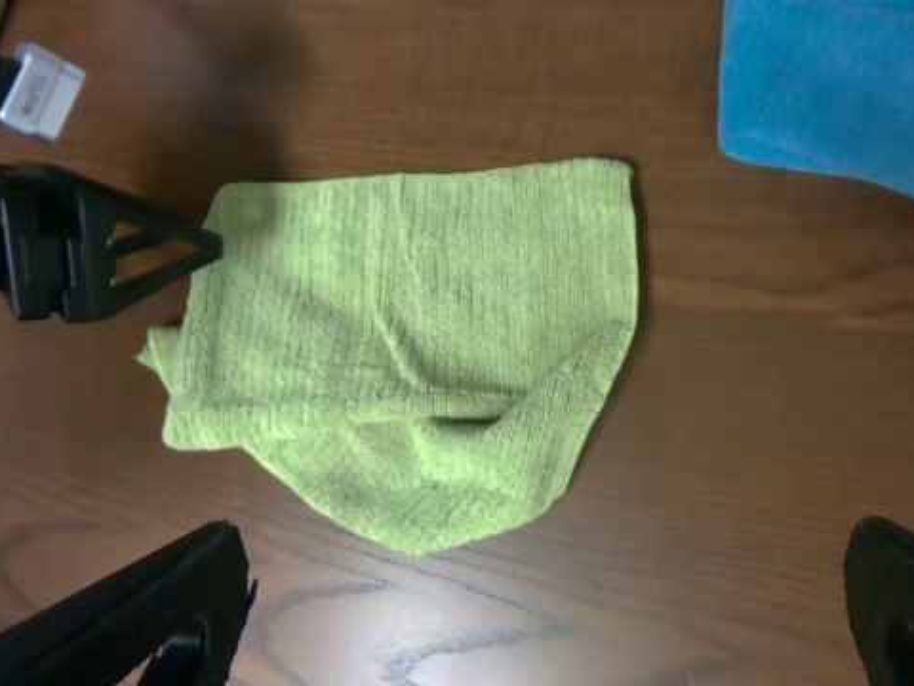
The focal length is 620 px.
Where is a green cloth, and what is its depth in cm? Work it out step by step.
Location: (397, 349)
Edge pixels: (380, 178), (406, 550)
Span in pixels = √((406 - 380)² + (550 - 178)²) = 373 px
Real span ≈ 23.0 cm
Distance = focal length · real span / span in pixels = 620 · 23.0 / 373 = 38.2 cm
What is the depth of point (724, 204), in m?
0.352
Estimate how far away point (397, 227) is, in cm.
39.1
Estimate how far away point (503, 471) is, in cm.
32.6
